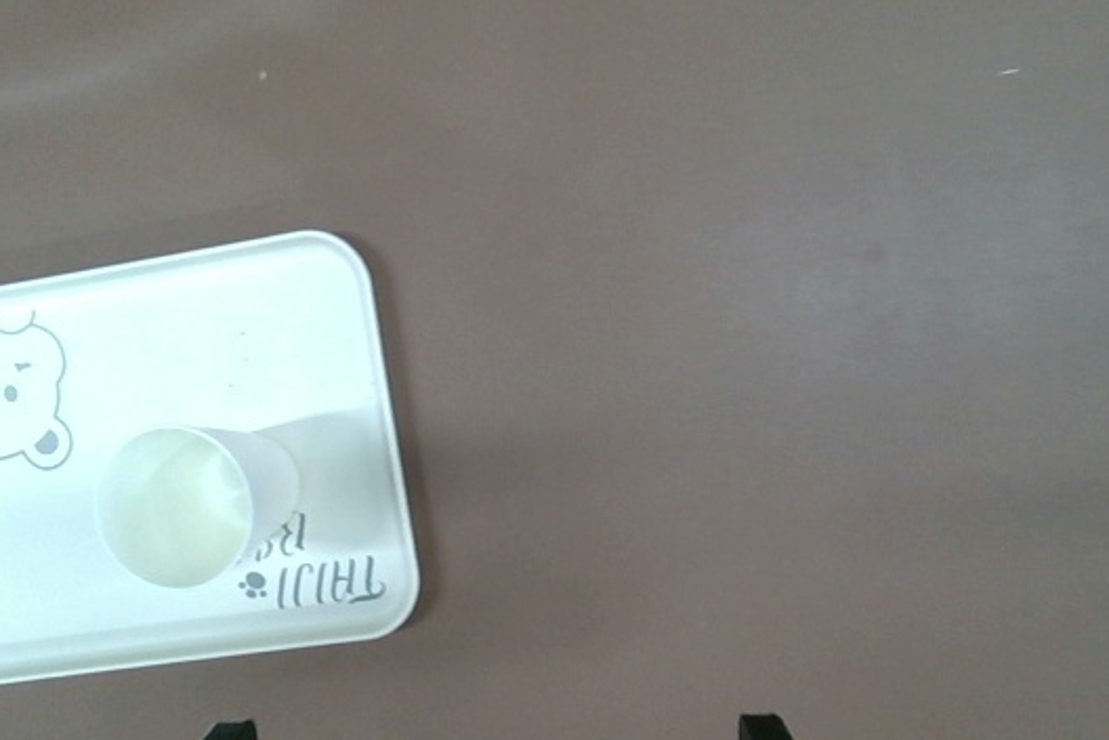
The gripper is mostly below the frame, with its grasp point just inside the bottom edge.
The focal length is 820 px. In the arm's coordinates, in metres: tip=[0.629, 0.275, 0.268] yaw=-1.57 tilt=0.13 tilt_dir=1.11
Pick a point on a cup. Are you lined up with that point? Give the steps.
Cup: at (192, 497)
Spot straight below the gripper: (586, 517)
Offset right in the image ≈ -0.220 m
Offset up in the image ≈ 0.011 m
Image right, in the arm's axes = (cos(yaw), sin(yaw)) = (cos(-1.57), sin(-1.57)) = (0.001, -1.000)
Image up, in the arm's axes = (-sin(yaw), cos(yaw)) = (1.000, 0.001)
Move = offset right · image right + offset up · image up = -0.220 · (0.001, -1.000) + 0.011 · (1.000, 0.001) = (0.011, 0.220) m
Goal = tip + move = (0.629, 0.275) + (0.011, 0.220) = (0.640, 0.495) m
Length of the move = √(0.011² + 0.220²) = 0.220 m
Lined up (within 0.02 m)? 0.220 ≥ 0.02, so no
